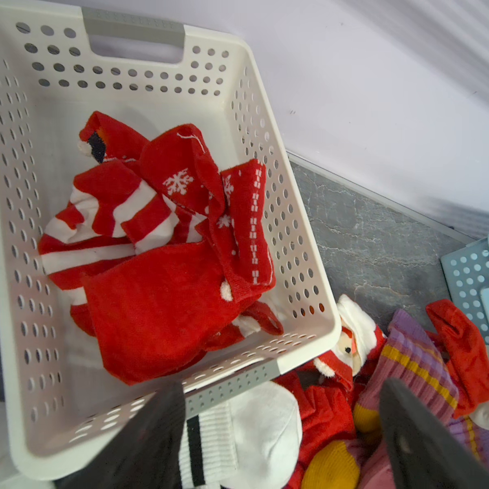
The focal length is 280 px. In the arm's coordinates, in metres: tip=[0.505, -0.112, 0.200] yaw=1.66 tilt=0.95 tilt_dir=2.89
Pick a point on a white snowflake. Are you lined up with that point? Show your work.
White snowflake: pixel (177, 184)
Spot straight below the gripper: (212, 383)
Offset right in the picture ≈ -0.039 m
Offset up in the picture ≈ 0.133 m
Picture right, in the arm's axes = (cos(yaw), sin(yaw)) = (cos(1.66), sin(1.66)) = (-0.089, 0.996)
Picture up, in the arm's axes = (-sin(yaw), cos(yaw)) = (-0.996, -0.089)
Move = offset right × picture right + offset up × picture up = -0.039 × (-0.089, 0.996) + 0.133 × (-0.996, -0.089) = (-0.129, -0.051) m
Target = tip + move = (0.505, -0.112) + (-0.129, -0.051) = (0.376, -0.163) m
Distance to move = √((-0.129)² + (-0.051)²) = 0.139 m
Lined up (within 0.02 m)? 0.139 ≥ 0.02, so no
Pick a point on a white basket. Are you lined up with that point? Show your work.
White basket: pixel (71, 406)
Spot straight below the gripper: (212, 383)
Offset right in the picture ≈ -0.085 m
Offset up in the picture ≈ -0.015 m
Picture right, in the arm's axes = (cos(yaw), sin(yaw)) = (cos(1.66), sin(1.66)) = (-0.089, 0.996)
Picture up, in the arm's axes = (-sin(yaw), cos(yaw)) = (-0.996, -0.089)
Move = offset right × picture right + offset up × picture up = -0.085 × (-0.089, 0.996) + (-0.015) × (-0.996, -0.089) = (0.023, -0.083) m
Target = tip + move = (0.505, -0.112) + (0.023, -0.083) = (0.528, -0.195) m
Distance to move = √(0.023² + (-0.083)²) = 0.086 m
Lined up (within 0.02 m)? 0.086 ≥ 0.02, so no
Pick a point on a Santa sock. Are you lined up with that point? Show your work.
Santa sock: pixel (481, 384)
Spot straight below the gripper: (212, 383)
Offset right in the picture ≈ 0.309 m
Offset up in the picture ≈ -0.010 m
Picture right, in the arm's axes = (cos(yaw), sin(yaw)) = (cos(1.66), sin(1.66)) = (-0.089, 0.996)
Picture up, in the arm's axes = (-sin(yaw), cos(yaw)) = (-0.996, -0.089)
Move = offset right × picture right + offset up × picture up = 0.309 × (-0.089, 0.996) + (-0.010) × (-0.996, -0.089) = (-0.018, 0.309) m
Target = tip + move = (0.505, -0.112) + (-0.018, 0.309) = (0.487, 0.197) m
Distance to move = √((-0.018)² + 0.309²) = 0.310 m
Lined up (within 0.02 m)? 0.310 ≥ 0.02, so no
